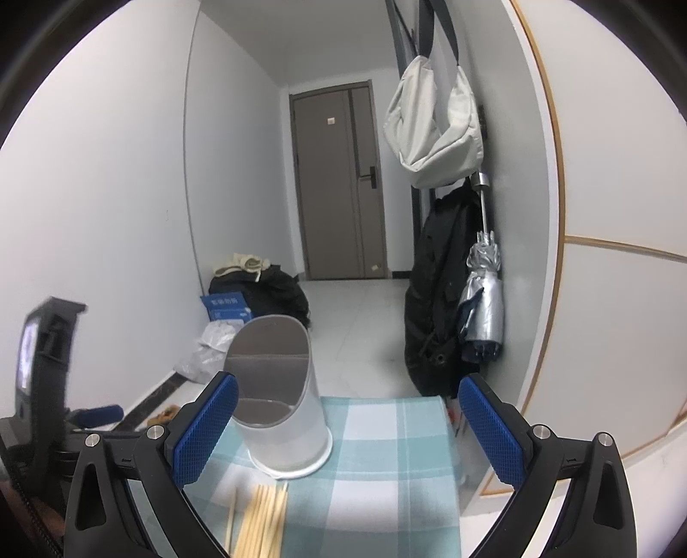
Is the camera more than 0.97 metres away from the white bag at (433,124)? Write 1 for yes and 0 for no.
0
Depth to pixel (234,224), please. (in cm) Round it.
163 centimetres.
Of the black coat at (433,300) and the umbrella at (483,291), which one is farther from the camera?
I'd go with the black coat.
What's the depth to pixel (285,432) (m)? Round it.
Around 0.24 metres.
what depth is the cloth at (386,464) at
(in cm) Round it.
It's roughly 28 centimetres from the lens.
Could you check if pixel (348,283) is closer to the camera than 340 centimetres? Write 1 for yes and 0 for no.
1
